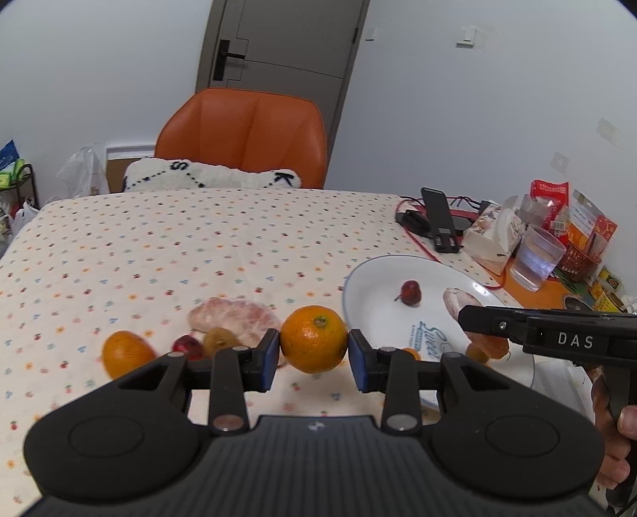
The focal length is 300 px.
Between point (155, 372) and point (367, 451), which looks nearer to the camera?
point (367, 451)

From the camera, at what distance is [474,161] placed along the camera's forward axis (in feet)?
3.058

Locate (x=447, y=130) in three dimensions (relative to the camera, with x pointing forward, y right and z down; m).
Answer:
(1.020, 0.529, -0.547)

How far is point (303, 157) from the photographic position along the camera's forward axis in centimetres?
71.8

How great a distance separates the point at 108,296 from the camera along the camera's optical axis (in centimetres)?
23.0

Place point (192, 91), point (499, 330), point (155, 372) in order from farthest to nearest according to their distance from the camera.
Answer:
point (192, 91), point (499, 330), point (155, 372)

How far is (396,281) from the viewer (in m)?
0.317

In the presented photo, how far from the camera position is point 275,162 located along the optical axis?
2.488ft

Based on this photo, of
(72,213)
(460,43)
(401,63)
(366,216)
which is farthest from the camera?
(401,63)

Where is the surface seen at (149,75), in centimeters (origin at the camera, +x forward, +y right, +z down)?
(112.1, -86.9, -99.2)

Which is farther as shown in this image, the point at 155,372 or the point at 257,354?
the point at 257,354

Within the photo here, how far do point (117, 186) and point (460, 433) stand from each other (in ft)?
5.692

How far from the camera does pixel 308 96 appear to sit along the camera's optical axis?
5.095 feet

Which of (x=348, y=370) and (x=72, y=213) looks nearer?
(x=348, y=370)

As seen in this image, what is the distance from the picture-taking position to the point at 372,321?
27.5cm

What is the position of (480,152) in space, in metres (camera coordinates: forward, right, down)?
(0.899, 0.598, -0.412)

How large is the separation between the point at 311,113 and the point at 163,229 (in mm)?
554

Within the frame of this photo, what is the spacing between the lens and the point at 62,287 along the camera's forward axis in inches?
8.57

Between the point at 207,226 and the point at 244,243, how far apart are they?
6.5 cm

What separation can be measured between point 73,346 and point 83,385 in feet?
0.136

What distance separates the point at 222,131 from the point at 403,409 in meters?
0.836

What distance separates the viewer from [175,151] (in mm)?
696

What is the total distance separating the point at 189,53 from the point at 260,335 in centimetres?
160.4
